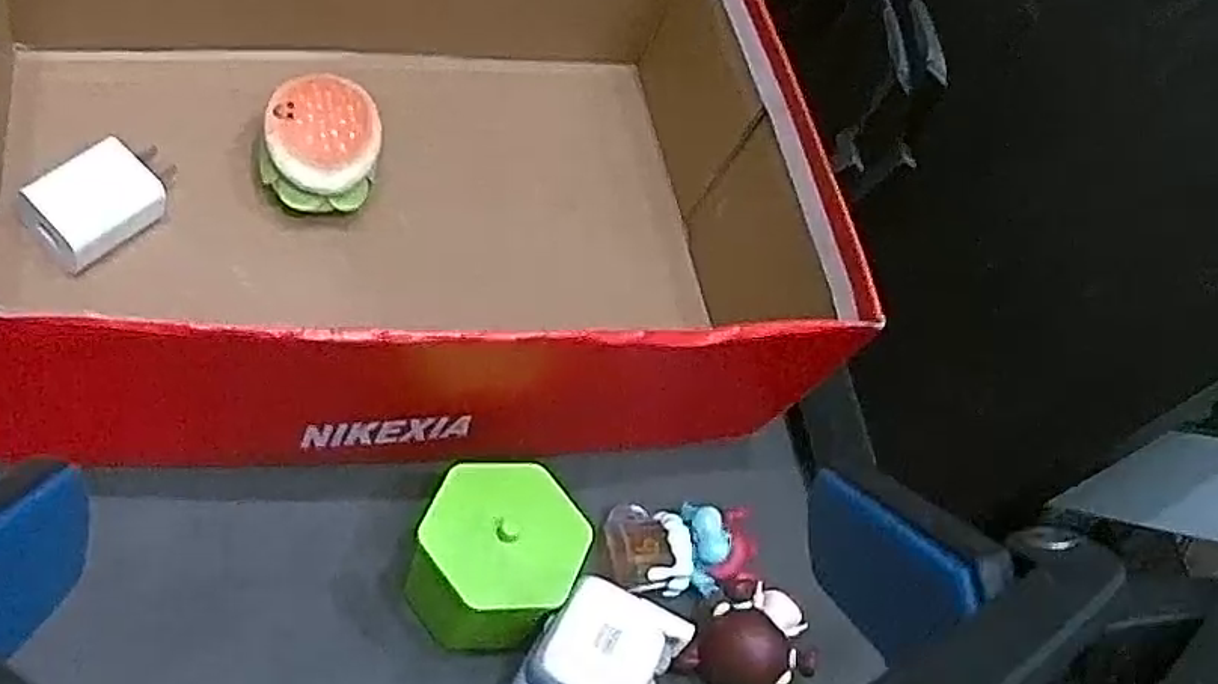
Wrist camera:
Question: Does the burger toy fall inside the right half of the frame? Answer in JSON.
Answer: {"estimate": "no"}

Question: To centre the burger toy, which direction would be productive to pan, left or right? Answer in JSON.
Answer: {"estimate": "left"}

